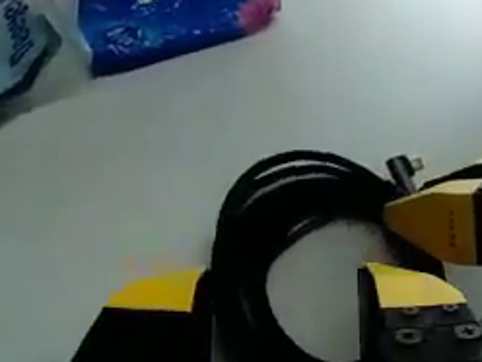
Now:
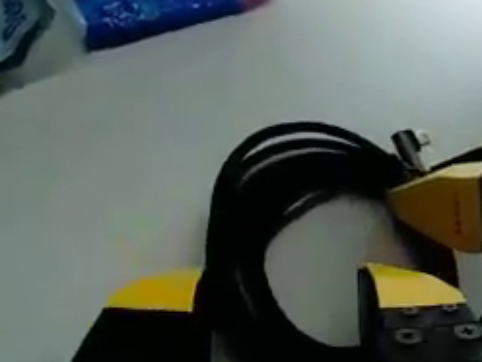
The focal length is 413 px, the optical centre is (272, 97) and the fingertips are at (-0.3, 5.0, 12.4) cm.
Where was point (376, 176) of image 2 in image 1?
[371, 201]
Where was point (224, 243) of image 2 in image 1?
[227, 262]
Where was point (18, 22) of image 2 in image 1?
[26, 48]
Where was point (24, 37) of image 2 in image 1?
[32, 64]
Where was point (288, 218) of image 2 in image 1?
[289, 241]
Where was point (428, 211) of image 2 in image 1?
[423, 225]
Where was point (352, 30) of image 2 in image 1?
[350, 50]
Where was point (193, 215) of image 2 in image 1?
[199, 237]
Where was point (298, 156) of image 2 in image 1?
[298, 182]
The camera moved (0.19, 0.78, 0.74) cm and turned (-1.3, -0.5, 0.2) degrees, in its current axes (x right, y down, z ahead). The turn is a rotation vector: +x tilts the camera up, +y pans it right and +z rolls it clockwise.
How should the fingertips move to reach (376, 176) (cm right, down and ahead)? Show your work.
Same point in image 1: (371, 201)
Lens distortion: too large to triangulate
Depth by eye ≈ 17.1 cm
Right of the camera ≈ 4.5 cm
Down from the camera ≈ 3.3 cm
From the fingertips = (right, down, depth) - fingertips = (4.5, 3.3, 17.1) - (-0.3, 5.0, 12.4) = (4.8, -1.7, 4.7) cm
Between the fingers? no
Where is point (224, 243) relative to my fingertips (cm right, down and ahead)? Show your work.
Same point in image 1: (227, 262)
Lens distortion: too large to triangulate
Depth by eye ≈ 12.9 cm
Right of the camera ≈ -1.6 cm
Down from the camera ≈ 4.8 cm
From the fingertips = (right, down, depth) - fingertips = (-1.6, 4.8, 12.9) - (-0.3, 5.0, 12.4) = (-1.3, -0.2, 0.5) cm
Between the fingers? yes
